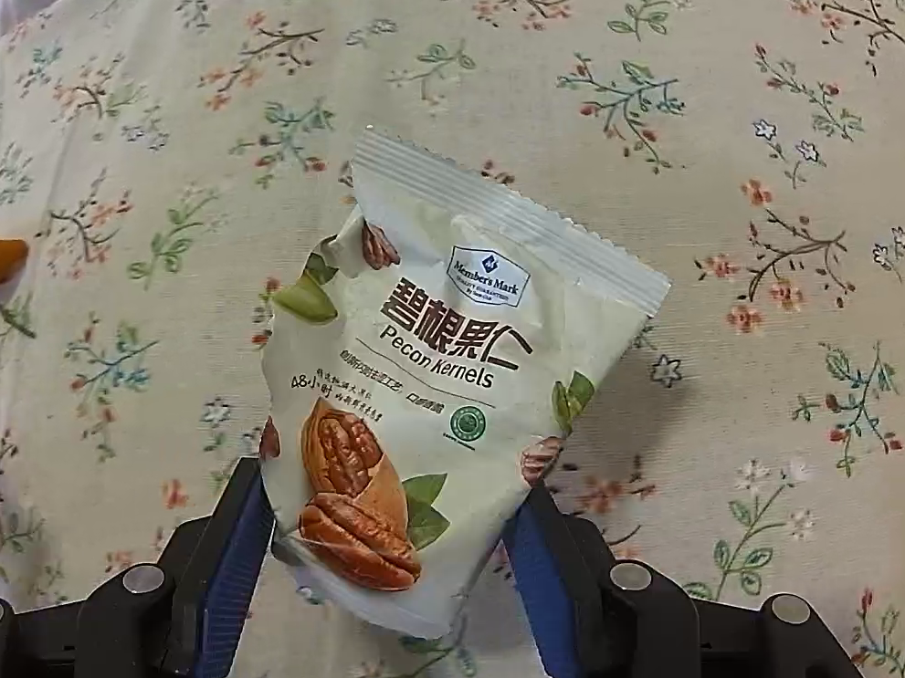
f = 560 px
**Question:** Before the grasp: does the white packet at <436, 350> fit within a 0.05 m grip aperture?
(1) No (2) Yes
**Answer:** 1

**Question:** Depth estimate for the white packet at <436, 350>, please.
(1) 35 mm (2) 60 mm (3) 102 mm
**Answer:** 3

